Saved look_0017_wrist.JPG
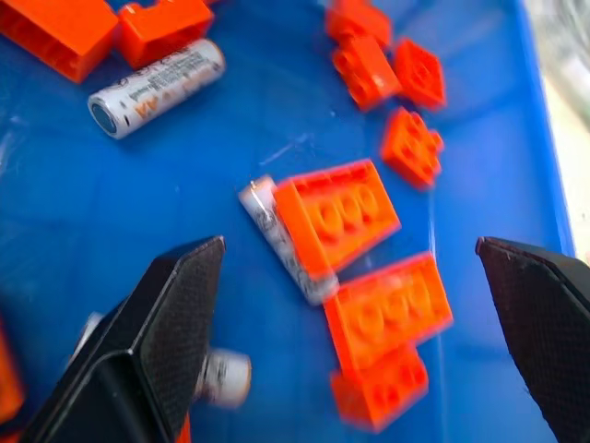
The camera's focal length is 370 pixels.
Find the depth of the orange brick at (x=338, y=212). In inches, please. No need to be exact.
5 in

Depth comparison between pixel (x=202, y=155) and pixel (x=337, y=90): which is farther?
pixel (x=337, y=90)

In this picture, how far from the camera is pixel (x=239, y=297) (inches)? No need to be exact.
5 in

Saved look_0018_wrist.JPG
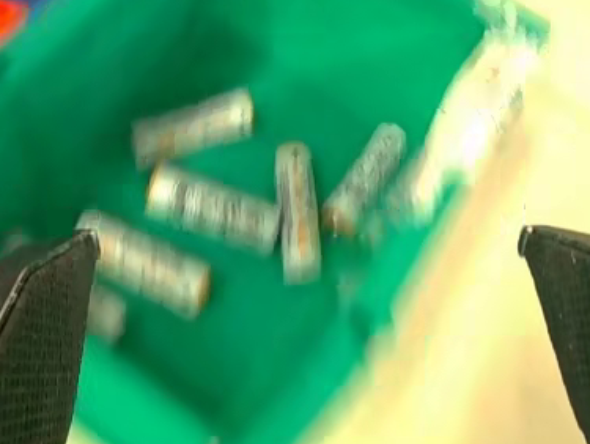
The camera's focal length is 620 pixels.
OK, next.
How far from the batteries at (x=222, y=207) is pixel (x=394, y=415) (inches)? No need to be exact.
4 in

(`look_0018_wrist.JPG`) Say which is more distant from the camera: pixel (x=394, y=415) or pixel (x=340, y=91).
pixel (x=340, y=91)

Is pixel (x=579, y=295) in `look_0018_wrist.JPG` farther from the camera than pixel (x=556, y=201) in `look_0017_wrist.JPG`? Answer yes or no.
no

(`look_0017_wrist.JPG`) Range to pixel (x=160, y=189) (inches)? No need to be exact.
5 in

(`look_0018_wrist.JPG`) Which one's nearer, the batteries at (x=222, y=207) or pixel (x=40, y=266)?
pixel (x=40, y=266)

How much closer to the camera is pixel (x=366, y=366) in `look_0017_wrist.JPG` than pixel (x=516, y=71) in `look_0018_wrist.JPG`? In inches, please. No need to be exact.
4 in

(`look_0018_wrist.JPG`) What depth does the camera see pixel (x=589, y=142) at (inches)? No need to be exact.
12 in

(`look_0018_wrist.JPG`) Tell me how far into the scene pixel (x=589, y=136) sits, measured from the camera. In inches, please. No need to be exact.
12 in

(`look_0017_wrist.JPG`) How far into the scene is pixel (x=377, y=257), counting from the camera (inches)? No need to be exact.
6 in

